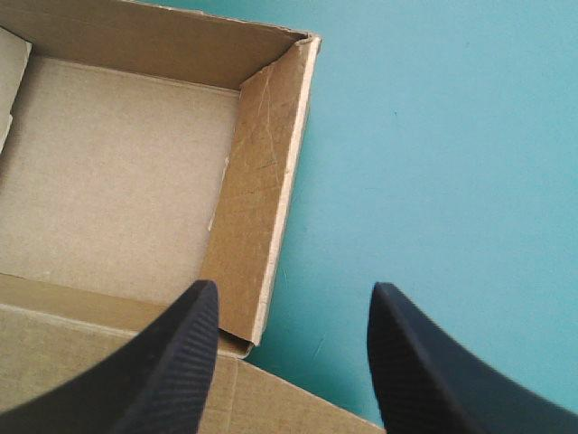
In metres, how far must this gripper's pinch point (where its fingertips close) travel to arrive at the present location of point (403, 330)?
0.037

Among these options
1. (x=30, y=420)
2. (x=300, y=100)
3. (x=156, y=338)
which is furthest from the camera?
(x=300, y=100)

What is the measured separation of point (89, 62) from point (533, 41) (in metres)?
0.365

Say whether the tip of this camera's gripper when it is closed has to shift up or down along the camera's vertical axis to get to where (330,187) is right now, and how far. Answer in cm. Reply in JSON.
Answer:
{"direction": "up", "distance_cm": 3.9}

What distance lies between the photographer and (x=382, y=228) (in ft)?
1.128

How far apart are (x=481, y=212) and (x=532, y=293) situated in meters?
0.068

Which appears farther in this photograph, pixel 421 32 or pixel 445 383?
pixel 421 32

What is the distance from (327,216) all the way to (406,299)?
0.781 feet

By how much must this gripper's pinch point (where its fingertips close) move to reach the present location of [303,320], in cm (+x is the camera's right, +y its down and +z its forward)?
(1.0, 6.0, 20.8)

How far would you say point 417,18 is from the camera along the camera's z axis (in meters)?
0.380

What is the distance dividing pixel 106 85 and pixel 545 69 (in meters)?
0.361

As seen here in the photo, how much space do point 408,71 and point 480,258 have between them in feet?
0.522

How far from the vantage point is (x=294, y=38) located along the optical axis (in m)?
0.255

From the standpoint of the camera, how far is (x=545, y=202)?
346mm

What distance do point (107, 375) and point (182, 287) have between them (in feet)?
0.883

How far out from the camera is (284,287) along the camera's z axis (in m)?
0.336

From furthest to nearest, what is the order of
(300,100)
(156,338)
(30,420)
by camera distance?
(300,100), (156,338), (30,420)

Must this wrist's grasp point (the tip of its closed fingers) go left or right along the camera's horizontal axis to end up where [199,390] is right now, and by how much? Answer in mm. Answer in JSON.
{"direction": "left", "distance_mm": 22}

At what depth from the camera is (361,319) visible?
1.081 ft

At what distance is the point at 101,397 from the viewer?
0.067 meters

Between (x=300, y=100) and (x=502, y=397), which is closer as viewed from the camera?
(x=502, y=397)

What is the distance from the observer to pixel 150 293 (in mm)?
335

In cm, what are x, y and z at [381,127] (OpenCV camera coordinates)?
(7.6, -5.6, 36.1)

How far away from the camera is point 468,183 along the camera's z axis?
35.0 cm

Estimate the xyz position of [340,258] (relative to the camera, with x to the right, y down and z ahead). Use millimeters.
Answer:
(40, 47, 340)

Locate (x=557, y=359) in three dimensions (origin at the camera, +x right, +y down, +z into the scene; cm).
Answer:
(19.4, 11.7, 32.3)

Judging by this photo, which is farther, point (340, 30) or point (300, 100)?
point (340, 30)
